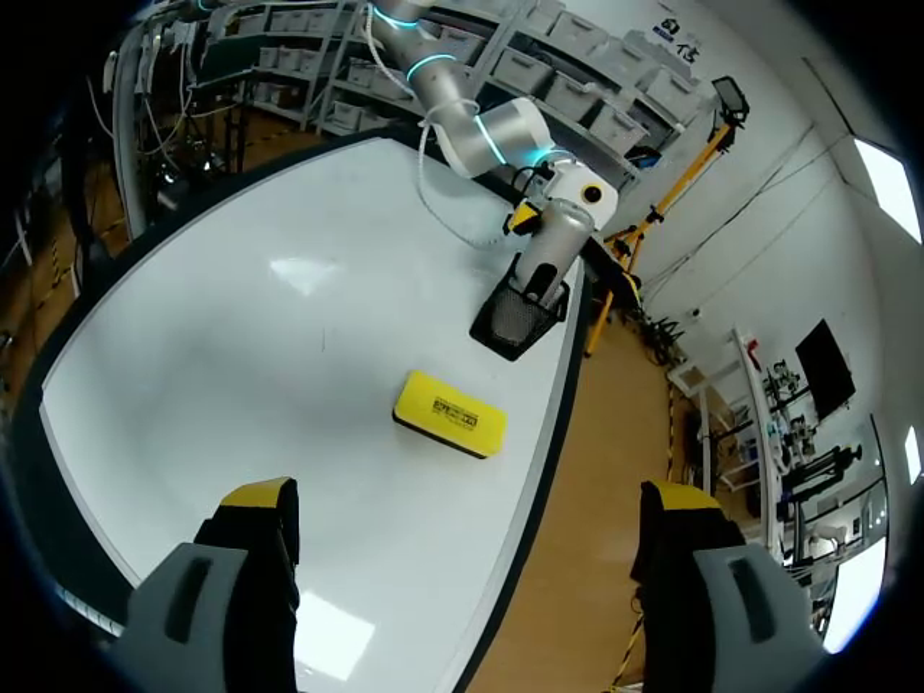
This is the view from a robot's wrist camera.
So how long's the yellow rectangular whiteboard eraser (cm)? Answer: 10.7
